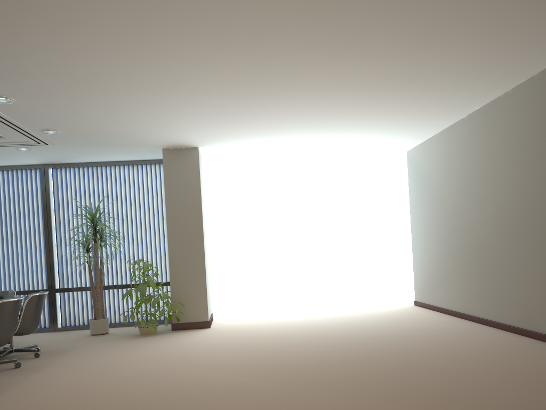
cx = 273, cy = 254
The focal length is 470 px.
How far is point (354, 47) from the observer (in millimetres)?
4325

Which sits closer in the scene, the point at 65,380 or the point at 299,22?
the point at 299,22

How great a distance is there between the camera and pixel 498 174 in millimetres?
6170

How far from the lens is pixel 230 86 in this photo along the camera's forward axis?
5.13 m

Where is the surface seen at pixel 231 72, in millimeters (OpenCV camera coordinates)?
(-422, -1839, 4736)

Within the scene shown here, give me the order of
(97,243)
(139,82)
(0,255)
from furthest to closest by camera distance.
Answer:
1. (0,255)
2. (97,243)
3. (139,82)

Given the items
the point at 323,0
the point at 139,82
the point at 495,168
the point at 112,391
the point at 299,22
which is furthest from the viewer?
the point at 495,168

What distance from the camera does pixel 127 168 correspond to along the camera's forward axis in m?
8.72

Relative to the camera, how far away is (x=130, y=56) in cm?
423

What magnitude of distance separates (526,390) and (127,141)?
6197mm

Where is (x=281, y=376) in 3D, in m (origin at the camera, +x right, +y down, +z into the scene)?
(0.09, 1.18, 4.58)

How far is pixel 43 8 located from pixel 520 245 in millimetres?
5523

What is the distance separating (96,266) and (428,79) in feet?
18.8

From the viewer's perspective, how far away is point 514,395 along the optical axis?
3.62 m

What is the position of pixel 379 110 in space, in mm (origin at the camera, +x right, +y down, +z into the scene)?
(1444, -1956, 6381)

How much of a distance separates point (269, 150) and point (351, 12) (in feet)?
15.9

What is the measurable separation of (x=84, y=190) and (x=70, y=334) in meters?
2.64

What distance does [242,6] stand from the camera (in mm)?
3492

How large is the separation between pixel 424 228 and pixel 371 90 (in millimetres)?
3798

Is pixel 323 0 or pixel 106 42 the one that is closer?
pixel 323 0

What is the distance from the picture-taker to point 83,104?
17.9 feet

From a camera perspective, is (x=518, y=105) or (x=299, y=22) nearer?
(x=299, y=22)

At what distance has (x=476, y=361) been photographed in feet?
15.5
